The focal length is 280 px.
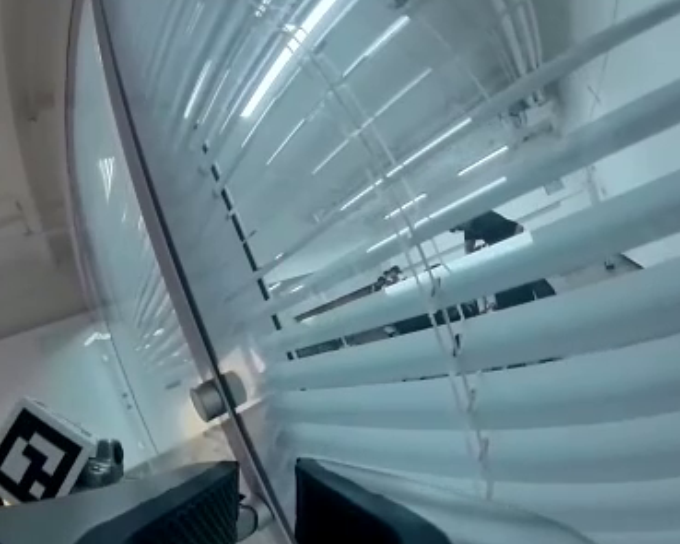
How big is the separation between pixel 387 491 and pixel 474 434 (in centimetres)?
7.2

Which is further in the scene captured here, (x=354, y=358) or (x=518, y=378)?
(x=354, y=358)

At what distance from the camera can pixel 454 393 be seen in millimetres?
112

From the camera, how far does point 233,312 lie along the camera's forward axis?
0.202 metres

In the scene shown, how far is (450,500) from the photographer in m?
0.114

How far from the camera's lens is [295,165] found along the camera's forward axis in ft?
0.480

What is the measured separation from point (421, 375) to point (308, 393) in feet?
0.260

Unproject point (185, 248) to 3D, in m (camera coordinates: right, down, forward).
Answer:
(-0.129, -0.024, 0.213)

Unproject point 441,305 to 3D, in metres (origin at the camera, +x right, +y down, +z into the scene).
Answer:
(0.041, 0.013, 0.115)

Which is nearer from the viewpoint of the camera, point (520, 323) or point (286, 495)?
point (520, 323)

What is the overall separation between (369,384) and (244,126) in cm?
17.0

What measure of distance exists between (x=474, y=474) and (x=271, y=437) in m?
0.149

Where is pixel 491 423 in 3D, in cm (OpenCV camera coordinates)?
(6.6, 5.9, 10.3)

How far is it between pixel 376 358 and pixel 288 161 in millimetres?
113

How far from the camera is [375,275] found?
13.5 centimetres

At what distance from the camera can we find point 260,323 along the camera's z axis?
0.616 ft

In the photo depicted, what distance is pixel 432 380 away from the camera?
11.8 cm

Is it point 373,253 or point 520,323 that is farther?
point 373,253

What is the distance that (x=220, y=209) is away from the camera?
19.5 cm

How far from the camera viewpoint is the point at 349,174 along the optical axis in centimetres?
13.0
